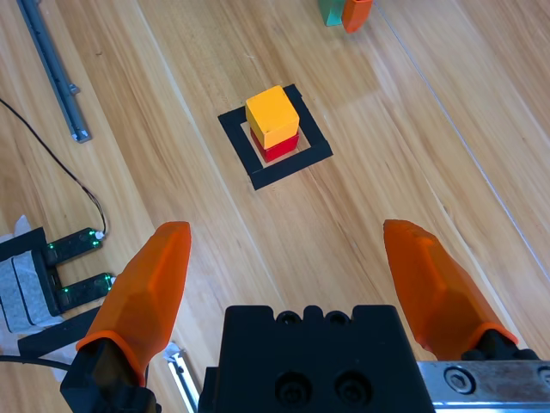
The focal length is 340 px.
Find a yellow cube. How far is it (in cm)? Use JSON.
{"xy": [271, 116], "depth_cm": 31.8}
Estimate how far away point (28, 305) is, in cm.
33.0
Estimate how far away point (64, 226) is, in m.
0.366
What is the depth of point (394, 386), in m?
0.065
